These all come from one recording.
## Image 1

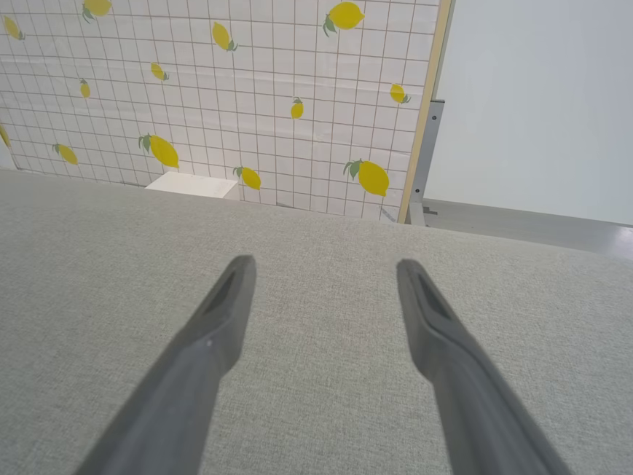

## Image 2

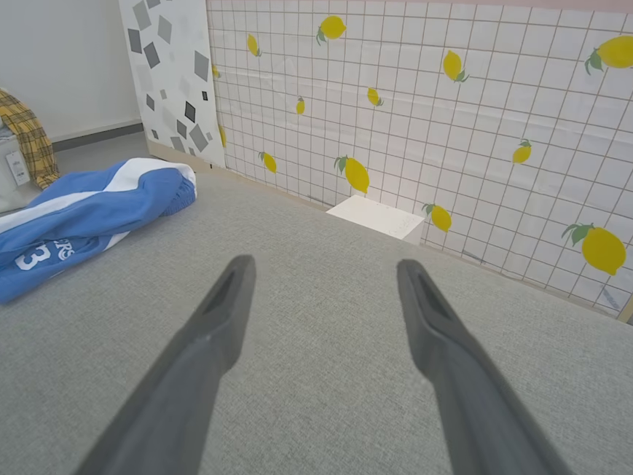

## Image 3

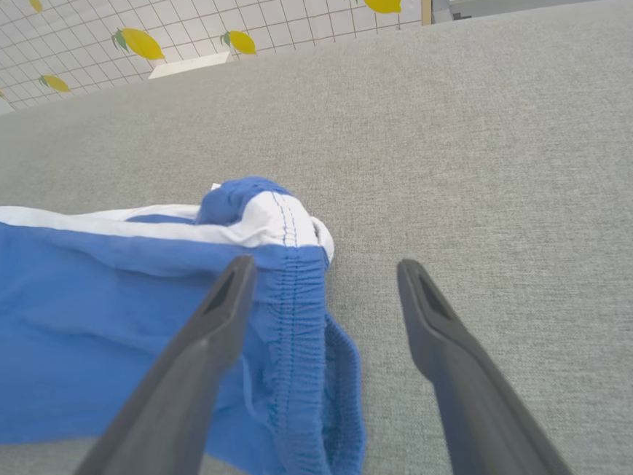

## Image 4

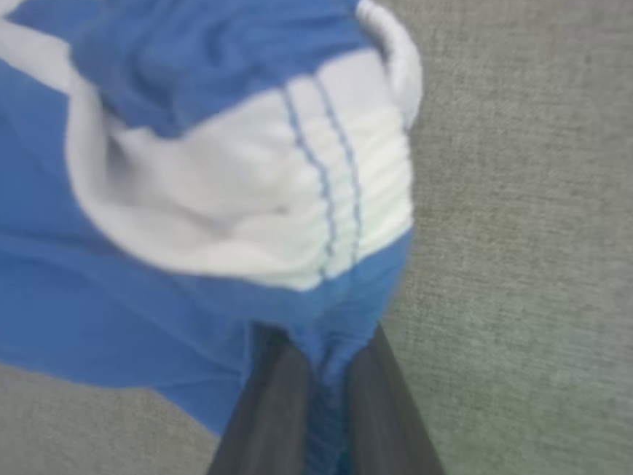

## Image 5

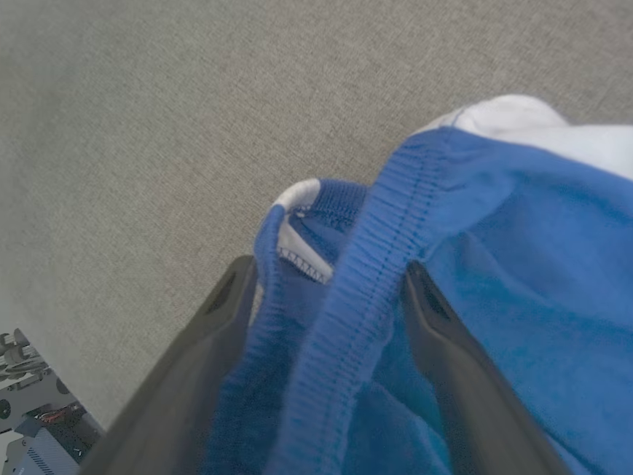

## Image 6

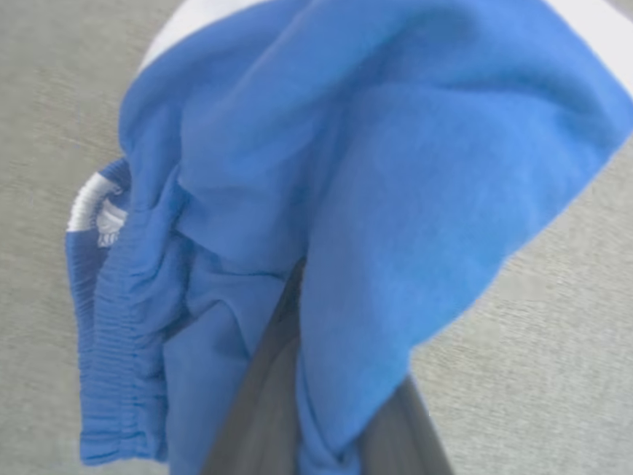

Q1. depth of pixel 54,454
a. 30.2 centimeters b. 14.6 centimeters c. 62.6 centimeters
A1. b

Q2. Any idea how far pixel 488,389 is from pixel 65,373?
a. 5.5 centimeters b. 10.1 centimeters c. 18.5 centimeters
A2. c

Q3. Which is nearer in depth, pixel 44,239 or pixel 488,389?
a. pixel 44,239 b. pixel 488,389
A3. a

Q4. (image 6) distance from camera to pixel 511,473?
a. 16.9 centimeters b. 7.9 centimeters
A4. a

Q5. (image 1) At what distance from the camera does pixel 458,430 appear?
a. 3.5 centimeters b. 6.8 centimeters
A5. b

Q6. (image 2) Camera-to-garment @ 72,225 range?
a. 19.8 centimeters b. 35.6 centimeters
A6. b

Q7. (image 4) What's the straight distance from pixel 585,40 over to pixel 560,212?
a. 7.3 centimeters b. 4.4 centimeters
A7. b

